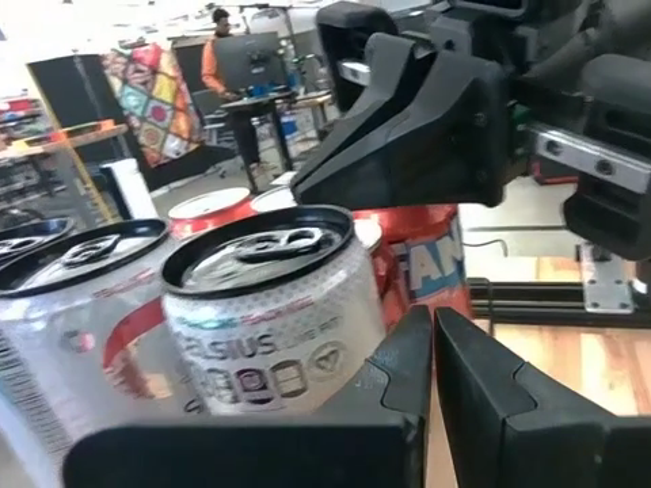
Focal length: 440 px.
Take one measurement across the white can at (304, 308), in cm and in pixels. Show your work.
Actual span ≈ 5.3 cm
Opposite edges: (175, 334), (376, 294)
Span in the image = sqrt((376 - 175)^2 + (334 - 294)^2) = 205 px
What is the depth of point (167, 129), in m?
5.036
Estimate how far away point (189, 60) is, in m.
4.857
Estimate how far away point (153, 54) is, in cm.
481.7
